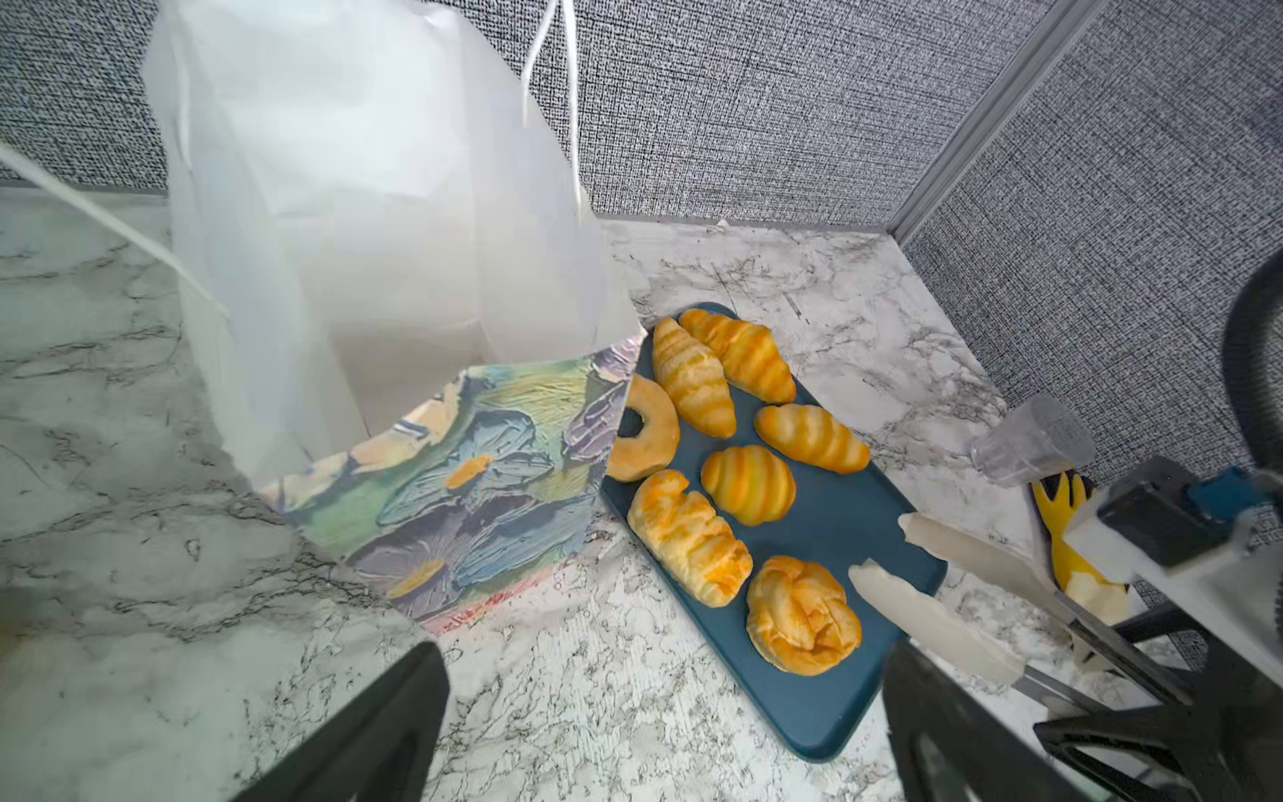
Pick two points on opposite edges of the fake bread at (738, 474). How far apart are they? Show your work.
Actual size ≈ 8.3 cm
Endpoints: (712, 454), (788, 512)
Apparent size = √((788 − 712)² + (512 − 454)²) = 96 px
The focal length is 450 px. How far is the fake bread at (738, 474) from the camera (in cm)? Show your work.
Distance = focal length × actual size / apparent size = 450 × 8.3 / 96 = 38.9 cm
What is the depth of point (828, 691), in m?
0.374
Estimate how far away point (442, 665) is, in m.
0.096
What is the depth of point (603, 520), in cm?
39.5
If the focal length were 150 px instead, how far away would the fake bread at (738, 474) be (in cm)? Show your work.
Distance = focal length × actual size / apparent size = 150 × 8.3 / 96 = 13.0 cm
